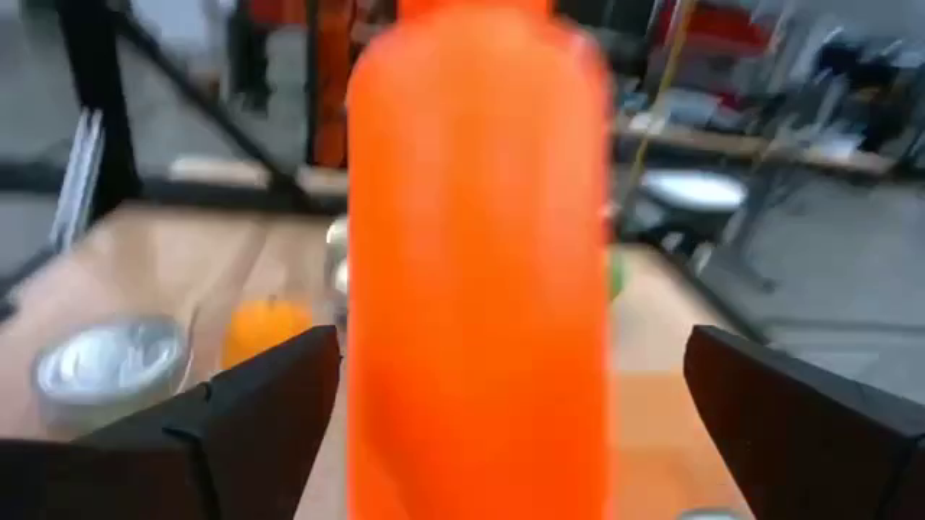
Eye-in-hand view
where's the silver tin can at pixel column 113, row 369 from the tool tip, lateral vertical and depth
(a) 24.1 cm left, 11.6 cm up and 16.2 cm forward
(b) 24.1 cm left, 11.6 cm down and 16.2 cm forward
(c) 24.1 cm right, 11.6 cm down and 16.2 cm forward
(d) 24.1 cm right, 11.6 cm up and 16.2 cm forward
(b) 24.1 cm left, 11.6 cm down and 16.2 cm forward
